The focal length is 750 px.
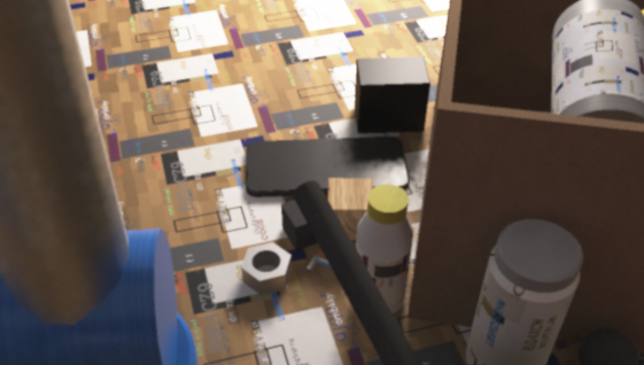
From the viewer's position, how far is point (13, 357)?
457mm

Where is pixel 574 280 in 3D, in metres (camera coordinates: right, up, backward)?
(0.167, -0.065, -0.497)

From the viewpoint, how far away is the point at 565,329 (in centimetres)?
59.7

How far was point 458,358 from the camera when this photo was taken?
1.950ft

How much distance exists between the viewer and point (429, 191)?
52.0cm

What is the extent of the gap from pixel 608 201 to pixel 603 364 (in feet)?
0.446

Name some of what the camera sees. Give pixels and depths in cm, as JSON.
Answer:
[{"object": "phone", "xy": [322, 162], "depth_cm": 75.0}, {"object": "jar", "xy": [525, 296], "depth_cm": 48.9}, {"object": "bottle", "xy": [603, 57], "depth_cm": 50.9}, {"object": "block", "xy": [349, 201], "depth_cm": 66.6}]

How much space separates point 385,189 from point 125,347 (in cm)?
22.2

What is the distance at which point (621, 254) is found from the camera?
528 mm

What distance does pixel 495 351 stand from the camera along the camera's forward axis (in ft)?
1.767

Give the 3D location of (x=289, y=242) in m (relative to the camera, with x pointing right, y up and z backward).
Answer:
(-0.029, -0.055, -0.683)

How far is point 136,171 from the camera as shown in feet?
2.465

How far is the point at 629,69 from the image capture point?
19.73 inches
